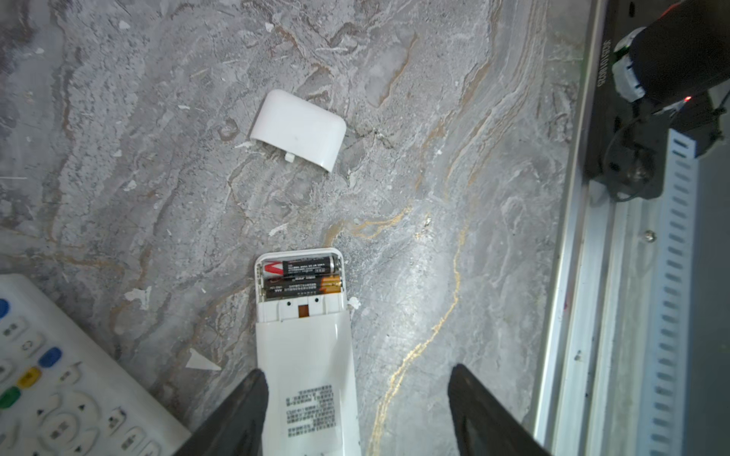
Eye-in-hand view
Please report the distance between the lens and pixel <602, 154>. 8.2 inches
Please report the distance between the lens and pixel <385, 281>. 6.8 inches
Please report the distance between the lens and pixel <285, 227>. 6.4 inches
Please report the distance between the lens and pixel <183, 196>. 6.1 inches
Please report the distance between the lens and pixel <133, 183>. 5.9 inches
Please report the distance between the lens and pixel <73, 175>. 5.7 inches
